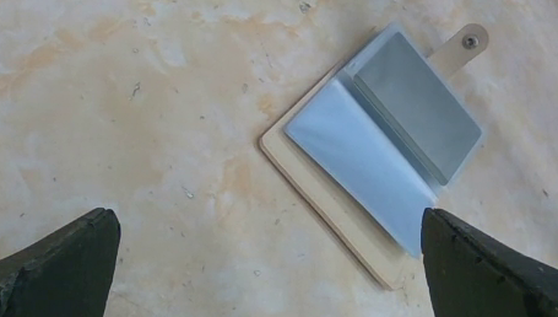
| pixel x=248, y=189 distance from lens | 9.9 in |
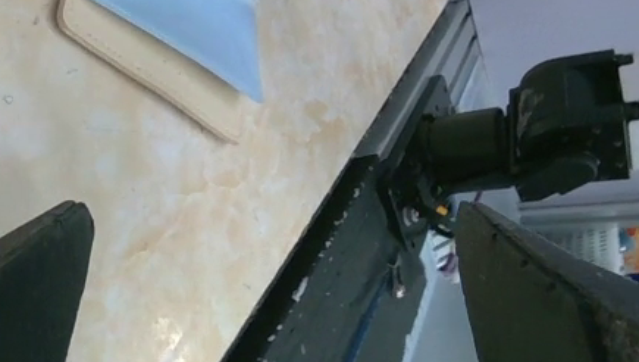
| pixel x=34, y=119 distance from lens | 7.4 in |
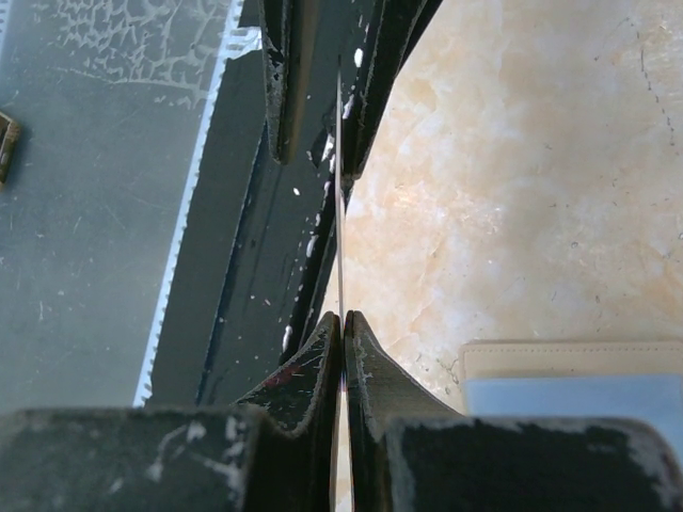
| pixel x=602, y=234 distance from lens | 8.7 in |
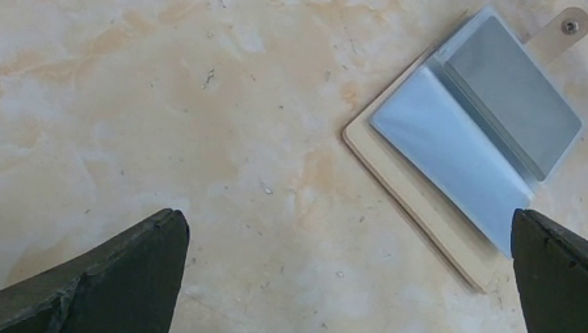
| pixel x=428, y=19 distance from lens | 13.1 in |
